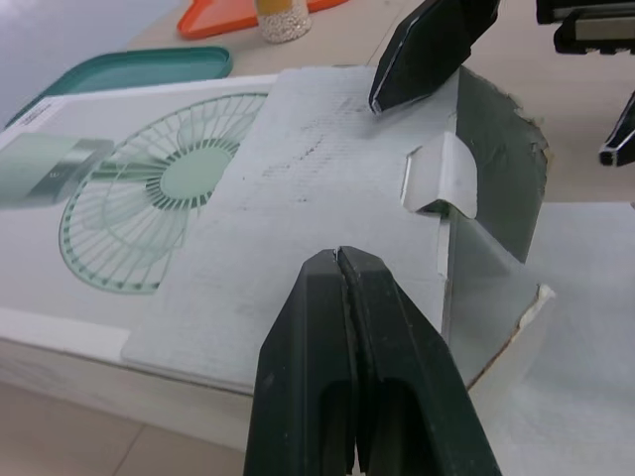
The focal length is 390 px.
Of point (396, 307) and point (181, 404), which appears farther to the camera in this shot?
point (181, 404)

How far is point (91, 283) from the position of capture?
0.12 meters

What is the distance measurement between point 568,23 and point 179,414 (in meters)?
0.20

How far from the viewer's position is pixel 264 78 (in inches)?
6.89

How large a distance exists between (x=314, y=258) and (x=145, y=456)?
0.13 m

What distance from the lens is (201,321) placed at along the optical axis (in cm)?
9.7

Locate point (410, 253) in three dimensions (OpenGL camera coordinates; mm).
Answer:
(23, -3, -100)

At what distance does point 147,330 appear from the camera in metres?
0.10

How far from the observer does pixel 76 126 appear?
0.609 feet

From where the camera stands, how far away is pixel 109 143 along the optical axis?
6.61 inches

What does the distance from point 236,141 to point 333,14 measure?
0.32m

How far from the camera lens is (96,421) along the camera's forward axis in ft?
0.58

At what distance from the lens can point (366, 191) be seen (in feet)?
0.38

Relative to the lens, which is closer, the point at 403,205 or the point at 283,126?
the point at 403,205

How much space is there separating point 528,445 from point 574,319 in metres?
0.06

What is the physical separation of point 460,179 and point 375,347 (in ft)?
0.23

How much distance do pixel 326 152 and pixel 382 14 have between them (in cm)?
31.1

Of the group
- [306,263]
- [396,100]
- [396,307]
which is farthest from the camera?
[396,100]

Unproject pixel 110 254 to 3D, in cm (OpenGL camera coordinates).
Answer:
(-6.6, -0.4, -12.4)

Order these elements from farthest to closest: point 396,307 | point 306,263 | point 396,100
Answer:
point 396,100 > point 306,263 > point 396,307

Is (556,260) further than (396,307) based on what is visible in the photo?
Yes

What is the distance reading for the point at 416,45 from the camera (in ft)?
0.43

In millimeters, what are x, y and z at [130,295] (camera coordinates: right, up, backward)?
(-54, -16, -111)
